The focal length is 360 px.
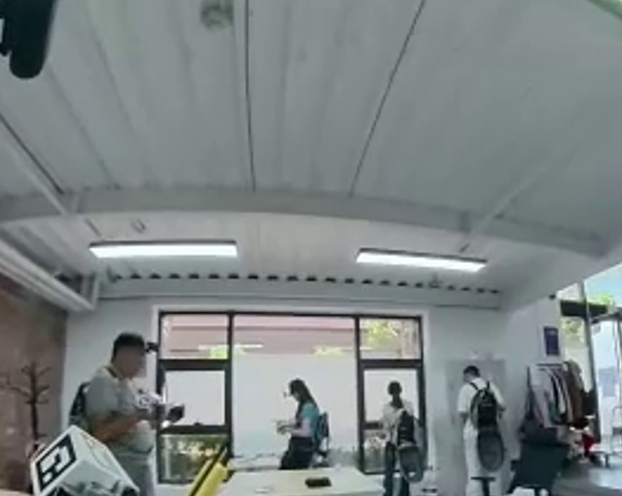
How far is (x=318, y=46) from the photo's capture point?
1.786 m

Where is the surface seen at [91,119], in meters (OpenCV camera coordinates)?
(-1.310, -0.835, 2.140)

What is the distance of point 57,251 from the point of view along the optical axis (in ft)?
11.840

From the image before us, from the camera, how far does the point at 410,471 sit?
3415mm

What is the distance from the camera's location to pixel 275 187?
2.875m

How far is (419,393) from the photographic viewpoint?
14.436 ft

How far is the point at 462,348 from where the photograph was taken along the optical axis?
4.399 meters

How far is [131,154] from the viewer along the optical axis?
2469mm

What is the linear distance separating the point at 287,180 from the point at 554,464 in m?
3.011

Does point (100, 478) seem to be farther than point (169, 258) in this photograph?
No

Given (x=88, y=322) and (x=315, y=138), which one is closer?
(x=315, y=138)

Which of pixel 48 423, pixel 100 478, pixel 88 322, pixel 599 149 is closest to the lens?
pixel 100 478

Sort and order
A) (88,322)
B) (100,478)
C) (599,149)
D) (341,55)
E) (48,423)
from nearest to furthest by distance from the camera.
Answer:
(100,478), (341,55), (599,149), (48,423), (88,322)

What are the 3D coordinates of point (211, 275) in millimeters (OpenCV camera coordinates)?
(-1216, 298, 4475)

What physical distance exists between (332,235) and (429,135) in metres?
1.499

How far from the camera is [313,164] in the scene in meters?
2.619

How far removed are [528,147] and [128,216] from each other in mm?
2880

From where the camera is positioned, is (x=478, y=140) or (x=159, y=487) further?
(x=159, y=487)

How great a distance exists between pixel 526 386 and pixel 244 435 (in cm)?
397.3

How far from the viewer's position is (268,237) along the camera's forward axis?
3605mm

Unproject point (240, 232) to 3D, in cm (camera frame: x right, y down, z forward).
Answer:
(-66.3, -15.4, 351.0)

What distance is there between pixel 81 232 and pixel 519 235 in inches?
157.63

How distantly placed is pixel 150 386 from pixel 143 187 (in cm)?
264.3
